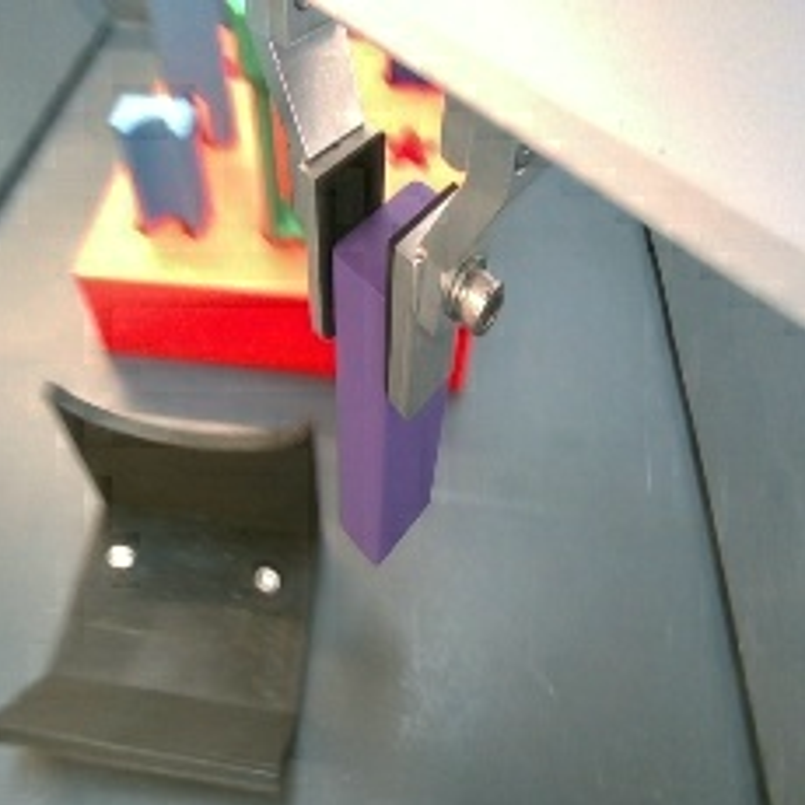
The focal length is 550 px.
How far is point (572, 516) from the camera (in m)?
0.299
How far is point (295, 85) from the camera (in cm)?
12.2
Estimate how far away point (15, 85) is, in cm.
45.0
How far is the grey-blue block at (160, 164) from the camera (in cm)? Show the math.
Physical size ≈ 3.8 cm
Endpoints: (131, 169), (197, 158)
Size in pixels = √((197 − 131)² + (169 − 158)²) = 67 px
Depth = focal length × physical size / size in pixels = 550 × 3.8 / 67 = 31.2 cm
